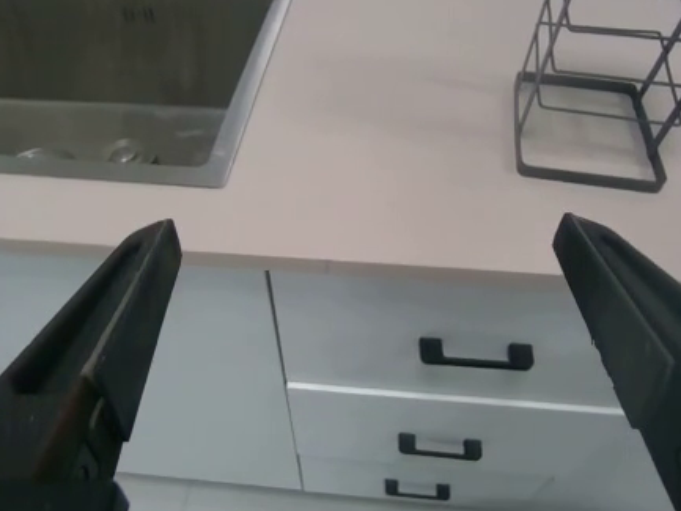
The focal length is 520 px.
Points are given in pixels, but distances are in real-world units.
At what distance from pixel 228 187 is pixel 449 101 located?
0.812 feet

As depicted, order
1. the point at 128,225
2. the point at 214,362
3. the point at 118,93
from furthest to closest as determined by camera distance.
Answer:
the point at 118,93 > the point at 214,362 > the point at 128,225

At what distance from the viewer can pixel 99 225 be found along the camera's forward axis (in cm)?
40.7

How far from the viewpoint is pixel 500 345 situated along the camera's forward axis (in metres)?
0.494

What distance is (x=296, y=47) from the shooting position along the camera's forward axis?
0.595m

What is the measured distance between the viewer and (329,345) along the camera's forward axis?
0.513 metres

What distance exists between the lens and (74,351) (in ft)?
0.283

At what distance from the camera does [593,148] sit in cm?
48.1

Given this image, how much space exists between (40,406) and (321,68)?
54.3 cm

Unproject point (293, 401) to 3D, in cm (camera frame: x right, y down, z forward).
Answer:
(-5.8, 17.6, 62.0)

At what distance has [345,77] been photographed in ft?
1.822

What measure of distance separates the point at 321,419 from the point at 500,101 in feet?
1.427

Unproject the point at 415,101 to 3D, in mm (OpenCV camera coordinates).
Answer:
(76, -158, 529)

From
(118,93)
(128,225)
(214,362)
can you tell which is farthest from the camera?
(118,93)

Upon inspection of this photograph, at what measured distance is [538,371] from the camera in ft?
1.742

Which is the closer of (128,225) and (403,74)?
(128,225)

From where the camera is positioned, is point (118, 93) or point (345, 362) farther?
point (118, 93)

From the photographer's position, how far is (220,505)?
1034 mm

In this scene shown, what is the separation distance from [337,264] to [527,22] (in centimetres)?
46.1

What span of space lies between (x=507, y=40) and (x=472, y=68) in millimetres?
86

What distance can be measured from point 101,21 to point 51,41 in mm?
93

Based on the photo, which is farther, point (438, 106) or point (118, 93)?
point (118, 93)

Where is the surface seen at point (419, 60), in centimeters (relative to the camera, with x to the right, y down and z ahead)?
(8.8, -22.1, 58.5)
